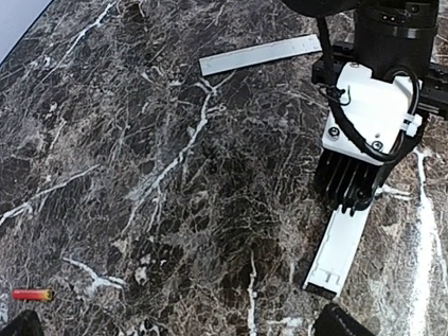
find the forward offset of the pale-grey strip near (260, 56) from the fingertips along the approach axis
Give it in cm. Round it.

36

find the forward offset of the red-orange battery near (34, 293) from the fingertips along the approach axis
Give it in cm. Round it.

16

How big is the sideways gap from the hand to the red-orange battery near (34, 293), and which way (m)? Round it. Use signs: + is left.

+0.13

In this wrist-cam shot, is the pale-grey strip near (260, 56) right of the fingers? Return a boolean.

True

